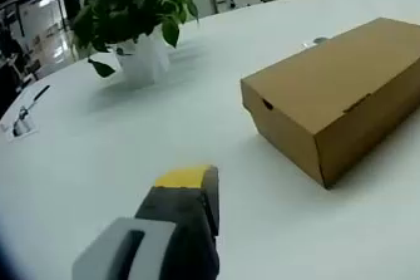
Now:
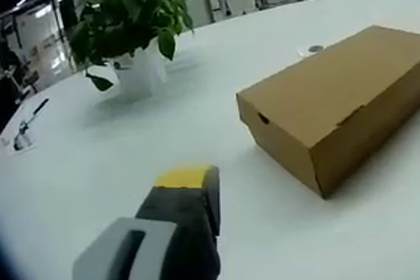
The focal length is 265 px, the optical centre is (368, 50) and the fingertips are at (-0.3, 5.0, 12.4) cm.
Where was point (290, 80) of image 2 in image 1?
[294, 69]
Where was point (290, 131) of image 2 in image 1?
[294, 117]
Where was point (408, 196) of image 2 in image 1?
[411, 189]
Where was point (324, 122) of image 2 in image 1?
[329, 109]
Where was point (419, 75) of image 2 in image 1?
out of view
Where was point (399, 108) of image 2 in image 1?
[403, 101]
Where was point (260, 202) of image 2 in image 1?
[261, 191]
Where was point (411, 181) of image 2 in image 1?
[415, 174]
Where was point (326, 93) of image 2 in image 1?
[332, 81]
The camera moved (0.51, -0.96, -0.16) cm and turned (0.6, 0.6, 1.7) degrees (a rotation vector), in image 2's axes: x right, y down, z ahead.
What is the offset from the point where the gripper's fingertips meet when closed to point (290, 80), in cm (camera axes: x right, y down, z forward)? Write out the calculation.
In image 1: (294, 69)
Lens distortion: small
With the camera's turn undone = (294, 69) rotated by (-0.6, -0.6, -1.7) degrees = (292, 74)
Disparity in y = 74 − 80 = -6 px, too small to triangulate
Estimated depth ≈ 34.1 cm
Right of the camera ≈ -10.5 cm
Down from the camera ≈ 4.0 cm
From the fingertips = (right, down, depth) − fingertips = (-10.5, 4.0, 34.1) − (-0.3, 5.0, 12.4) = (-10.2, -1.0, 21.7) cm
Between the fingers? no
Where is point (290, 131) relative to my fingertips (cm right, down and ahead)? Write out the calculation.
In image 1: (294, 117)
Lens distortion: small
With the camera's turn undone = (294, 117) rotated by (-0.6, -0.6, -1.7) degrees = (293, 122)
Disparity in y = 122 − 131 = -9 px, too small to triangulate
Estimated depth ≈ 24.7 cm
Right of the camera ≈ -7.8 cm
Down from the camera ≈ 8.0 cm
From the fingertips = (right, down, depth) − fingertips = (-7.8, 8.0, 24.7) − (-0.3, 5.0, 12.4) = (-7.5, 3.0, 12.3) cm
Between the fingers? no
